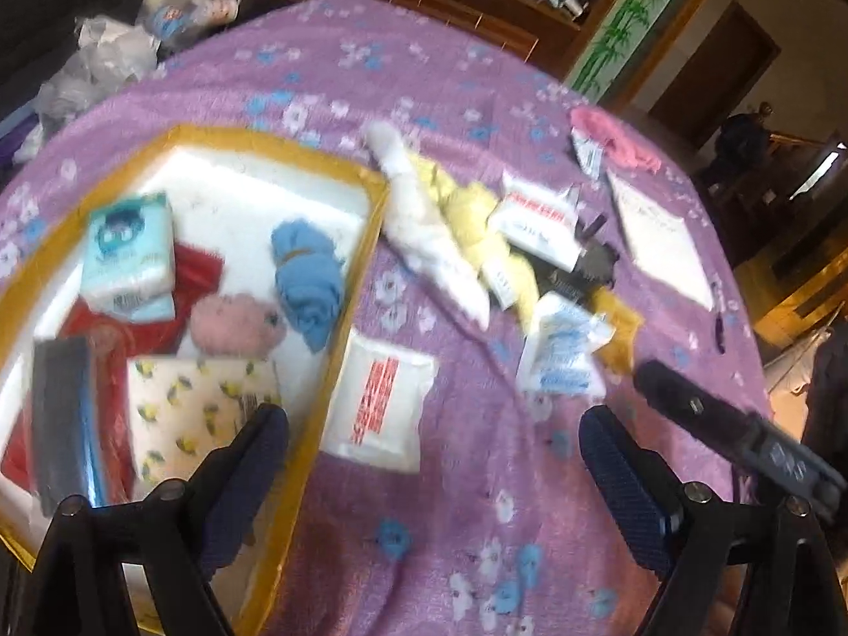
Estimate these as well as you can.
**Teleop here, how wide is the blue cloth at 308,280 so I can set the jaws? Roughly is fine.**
4 centimeters

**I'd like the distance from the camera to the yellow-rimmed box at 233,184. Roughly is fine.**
28 centimeters

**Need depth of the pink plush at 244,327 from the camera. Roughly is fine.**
18 centimeters

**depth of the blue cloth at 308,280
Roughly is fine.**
21 centimeters

